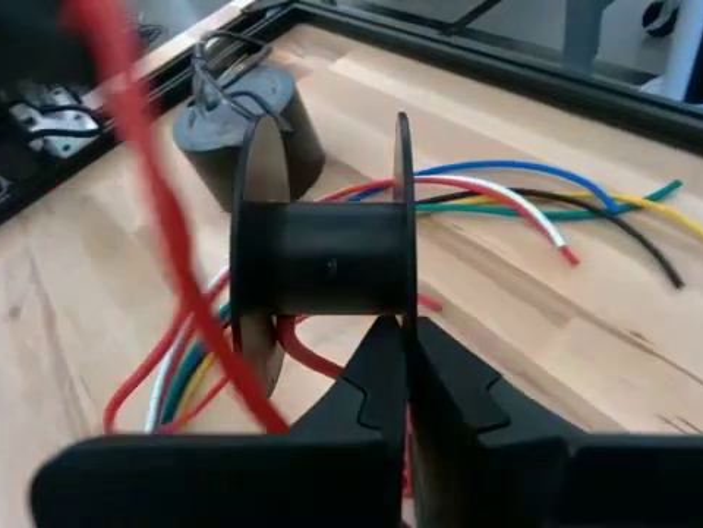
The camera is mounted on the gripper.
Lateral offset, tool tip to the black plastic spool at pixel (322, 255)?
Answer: 1.9 cm left
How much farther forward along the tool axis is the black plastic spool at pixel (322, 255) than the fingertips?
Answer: 1.5 cm
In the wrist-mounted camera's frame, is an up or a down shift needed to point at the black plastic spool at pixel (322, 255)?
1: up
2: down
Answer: 1
